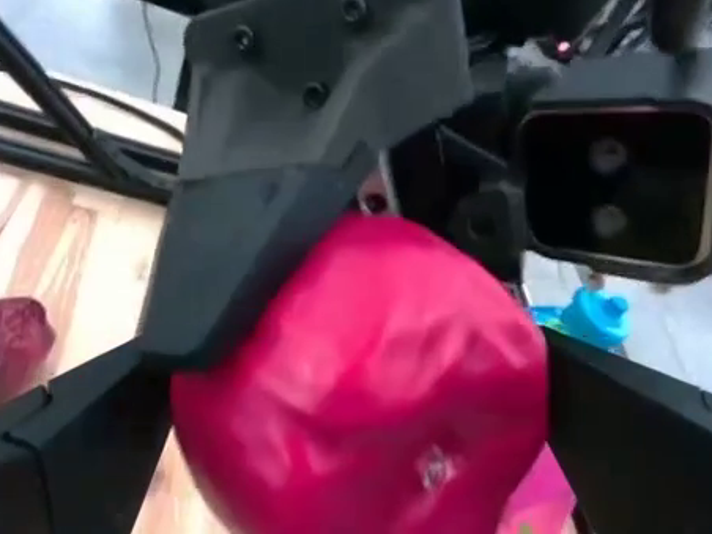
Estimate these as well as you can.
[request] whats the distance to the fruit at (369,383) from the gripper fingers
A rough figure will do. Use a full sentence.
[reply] Distance from the claw tips to the fruit at (369,383) is estimated at 4 centimetres.
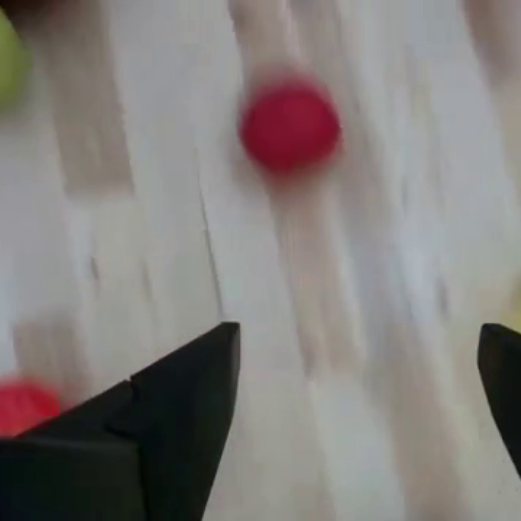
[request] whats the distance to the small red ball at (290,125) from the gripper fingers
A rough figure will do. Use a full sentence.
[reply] Distance from the claw tips to the small red ball at (290,125) is estimated at 21 centimetres.
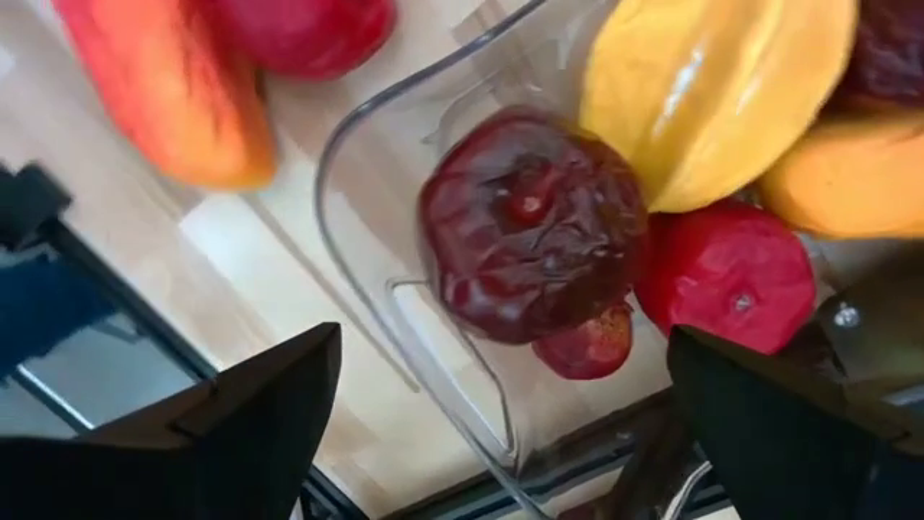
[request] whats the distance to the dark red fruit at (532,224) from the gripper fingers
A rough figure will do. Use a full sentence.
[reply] Distance from the claw tips to the dark red fruit at (532,224) is estimated at 4 centimetres.
